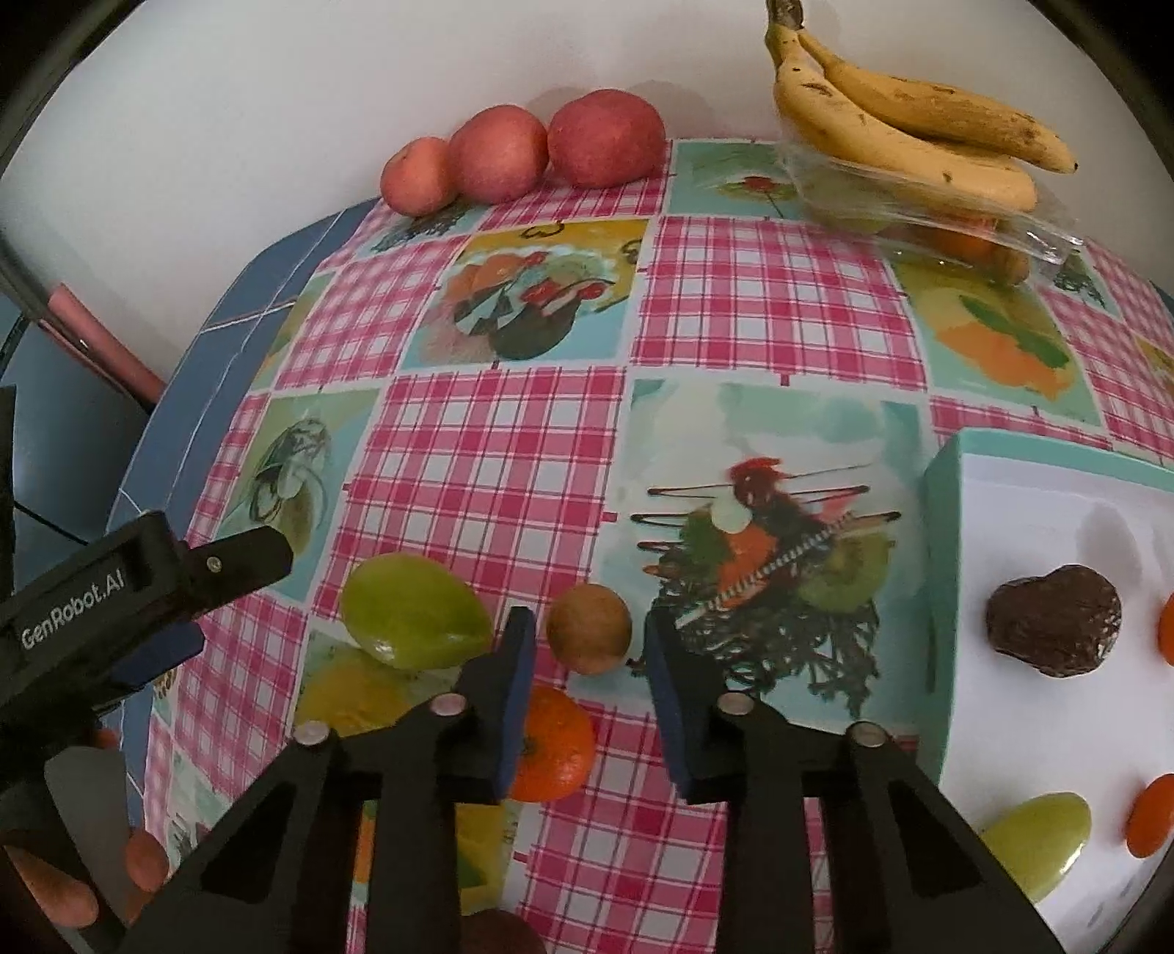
Input: Would a 1 centimeter slot accommodate the small round brown fruit at 588,624 widthwise? True or false?
Output: false
Input: Compute the depth of the tangerine at 556,759 in camera coordinates. Give it in cm. Round it.
Output: 11
